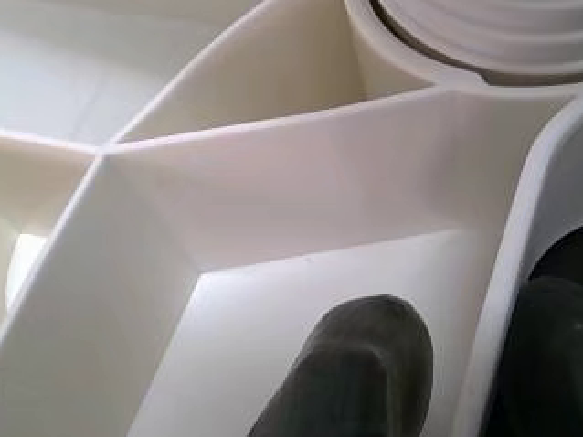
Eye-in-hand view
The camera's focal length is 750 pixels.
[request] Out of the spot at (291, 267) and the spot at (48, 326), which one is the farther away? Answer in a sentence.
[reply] In this photo, of the spot at (291, 267) and the spot at (48, 326), the more distant one is the spot at (291, 267).
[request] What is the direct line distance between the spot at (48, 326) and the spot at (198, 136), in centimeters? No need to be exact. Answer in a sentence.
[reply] From the spot at (48, 326) to the spot at (198, 136) it is 4 cm.
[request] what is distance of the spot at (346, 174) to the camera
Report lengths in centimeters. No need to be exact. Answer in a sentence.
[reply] The estimated depth of the spot at (346, 174) from the camera is 12 cm.
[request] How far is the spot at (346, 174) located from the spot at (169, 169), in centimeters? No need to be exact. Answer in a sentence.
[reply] A string stretched from the spot at (346, 174) to the spot at (169, 169) would measure 3 cm.
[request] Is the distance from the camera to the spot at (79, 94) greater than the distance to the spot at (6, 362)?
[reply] Yes.
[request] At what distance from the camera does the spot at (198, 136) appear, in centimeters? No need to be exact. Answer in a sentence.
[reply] Relative to the camera, the spot at (198, 136) sits at a depth of 12 cm.
